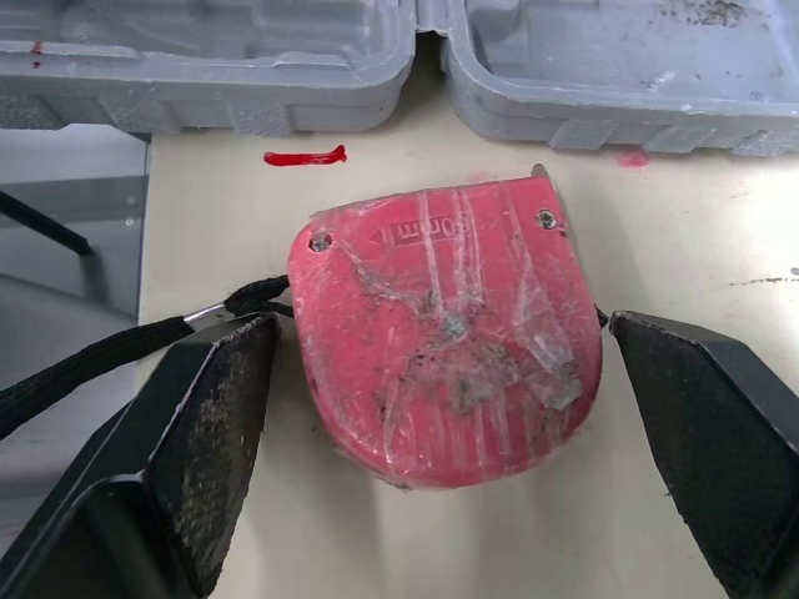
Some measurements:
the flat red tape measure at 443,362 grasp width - 5.4 cm
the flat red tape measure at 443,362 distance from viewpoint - 8.4 cm
